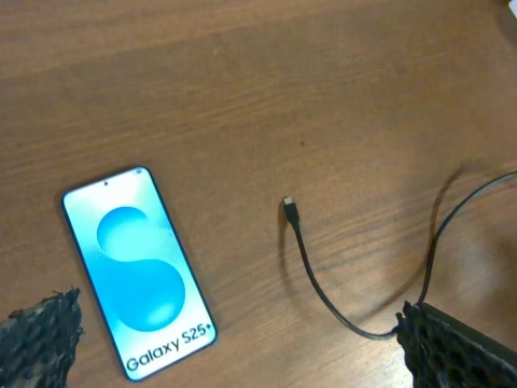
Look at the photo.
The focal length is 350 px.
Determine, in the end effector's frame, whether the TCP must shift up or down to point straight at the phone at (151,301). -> It's down.
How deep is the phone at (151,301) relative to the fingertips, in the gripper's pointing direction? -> The phone at (151,301): 5.5 in.
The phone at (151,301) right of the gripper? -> No
